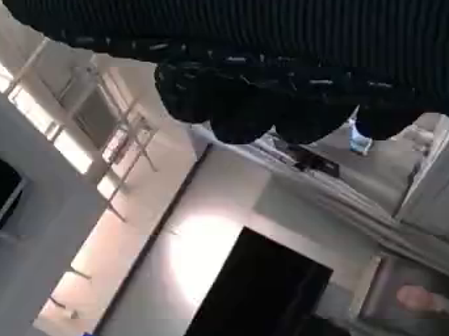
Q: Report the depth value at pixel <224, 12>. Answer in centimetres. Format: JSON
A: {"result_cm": 7.4}
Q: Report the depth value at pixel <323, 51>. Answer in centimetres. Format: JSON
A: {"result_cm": 7.1}
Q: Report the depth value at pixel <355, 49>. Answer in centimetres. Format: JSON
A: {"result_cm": 6.9}
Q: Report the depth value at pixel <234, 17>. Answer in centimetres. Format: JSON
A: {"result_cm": 7.4}
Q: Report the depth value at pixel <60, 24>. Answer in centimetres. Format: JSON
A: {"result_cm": 8.8}
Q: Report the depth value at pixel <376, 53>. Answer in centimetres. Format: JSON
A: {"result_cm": 6.8}
